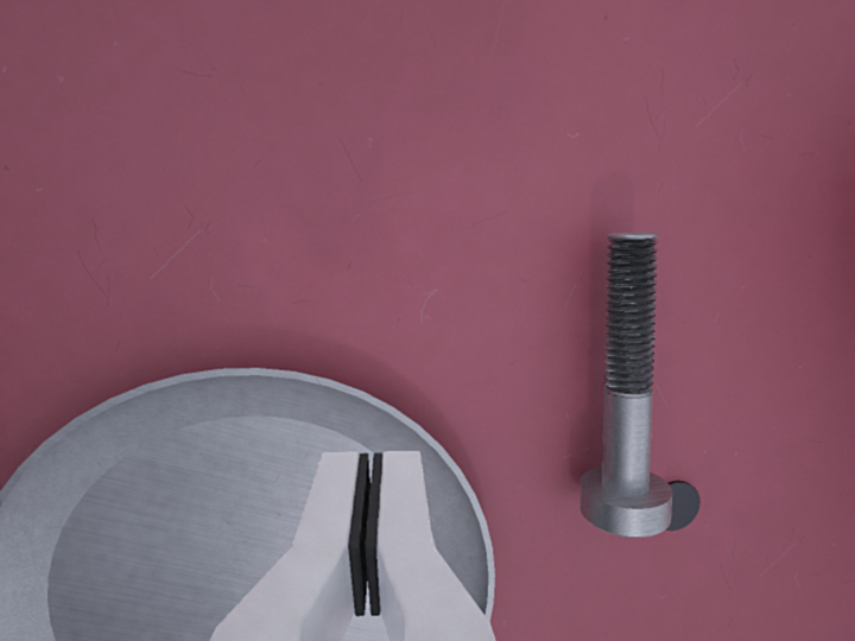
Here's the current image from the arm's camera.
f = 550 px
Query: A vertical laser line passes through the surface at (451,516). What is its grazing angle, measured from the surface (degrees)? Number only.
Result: 63
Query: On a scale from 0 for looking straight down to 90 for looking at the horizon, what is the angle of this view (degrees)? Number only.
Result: 15
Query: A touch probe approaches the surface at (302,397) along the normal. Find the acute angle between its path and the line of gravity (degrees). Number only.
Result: 28
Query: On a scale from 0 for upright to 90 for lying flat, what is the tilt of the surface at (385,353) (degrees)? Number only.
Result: 90
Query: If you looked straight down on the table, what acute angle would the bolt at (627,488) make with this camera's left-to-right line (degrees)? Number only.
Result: 87
